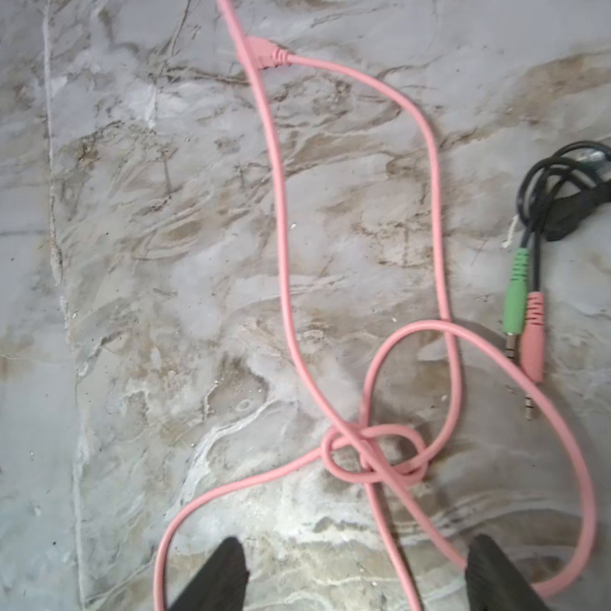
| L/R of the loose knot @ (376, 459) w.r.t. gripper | Right. |
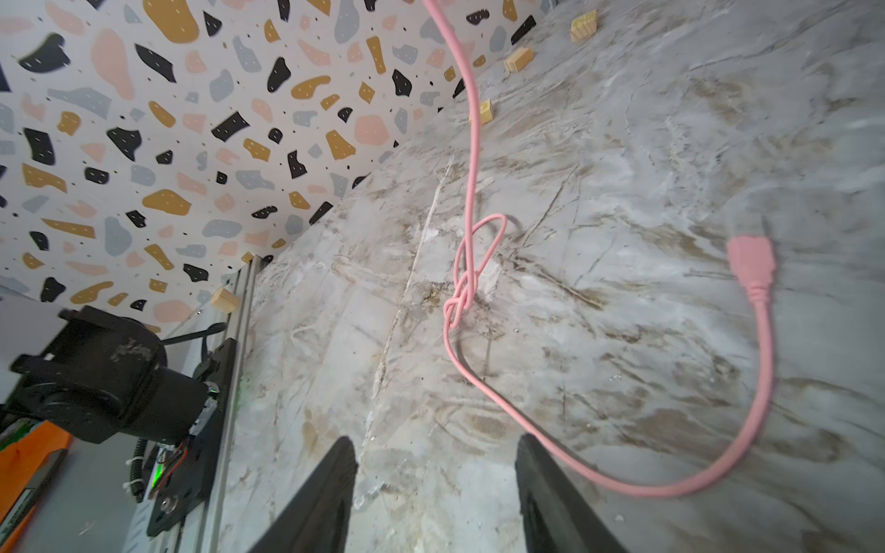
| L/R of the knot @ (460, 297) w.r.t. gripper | Right. |
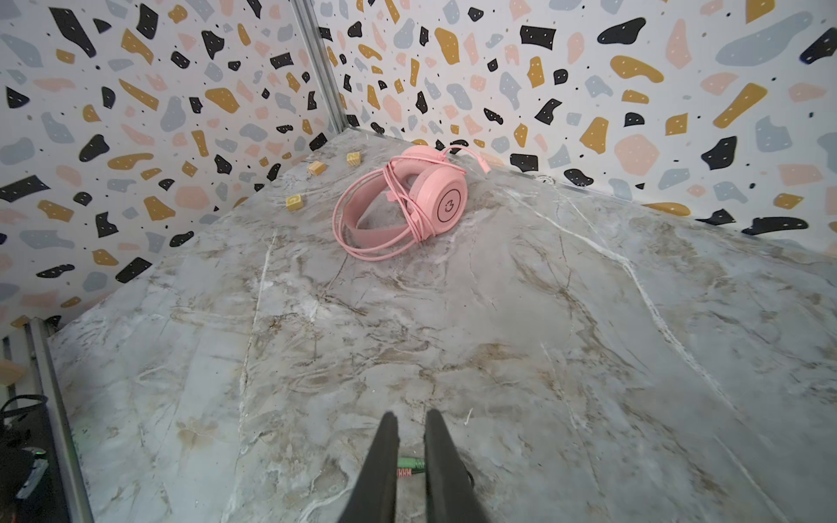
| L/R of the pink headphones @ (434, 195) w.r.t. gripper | Right. |
